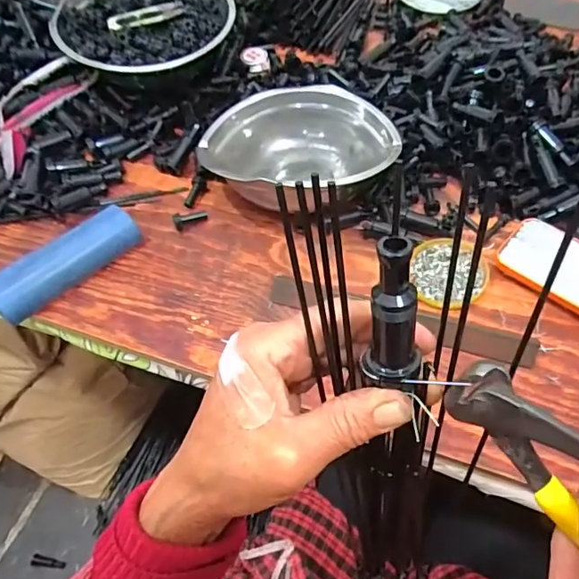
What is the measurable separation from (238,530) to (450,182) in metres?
0.48

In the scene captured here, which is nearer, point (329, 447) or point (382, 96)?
point (329, 447)

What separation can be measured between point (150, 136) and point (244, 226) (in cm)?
19.1

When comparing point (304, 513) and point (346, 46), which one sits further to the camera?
point (346, 46)

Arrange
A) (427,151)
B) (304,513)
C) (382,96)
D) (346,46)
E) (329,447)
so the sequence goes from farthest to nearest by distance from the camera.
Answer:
(346,46), (382,96), (427,151), (304,513), (329,447)

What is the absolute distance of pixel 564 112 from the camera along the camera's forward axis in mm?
604

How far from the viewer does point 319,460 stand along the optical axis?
209 mm

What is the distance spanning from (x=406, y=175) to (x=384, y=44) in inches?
10.68

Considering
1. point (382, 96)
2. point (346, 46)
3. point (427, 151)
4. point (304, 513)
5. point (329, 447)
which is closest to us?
point (329, 447)

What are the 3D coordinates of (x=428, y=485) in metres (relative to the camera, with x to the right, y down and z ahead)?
(0.172, 0.243, 0.594)

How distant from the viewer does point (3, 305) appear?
0.54 meters

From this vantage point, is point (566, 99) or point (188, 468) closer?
point (188, 468)

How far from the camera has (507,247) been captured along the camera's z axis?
0.54m

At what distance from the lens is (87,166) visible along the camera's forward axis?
26.23 inches

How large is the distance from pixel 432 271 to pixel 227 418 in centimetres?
36.8

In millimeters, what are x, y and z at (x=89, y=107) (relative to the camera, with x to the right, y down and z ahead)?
(-253, -231, 708)

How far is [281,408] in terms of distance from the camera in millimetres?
222

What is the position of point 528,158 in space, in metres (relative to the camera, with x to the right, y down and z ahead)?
(0.282, -0.152, 0.591)

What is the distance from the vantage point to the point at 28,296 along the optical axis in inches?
21.81

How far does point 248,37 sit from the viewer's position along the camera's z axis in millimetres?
793

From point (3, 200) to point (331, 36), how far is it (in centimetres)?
50.8

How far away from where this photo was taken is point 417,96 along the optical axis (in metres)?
0.65

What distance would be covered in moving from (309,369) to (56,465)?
3.406ft
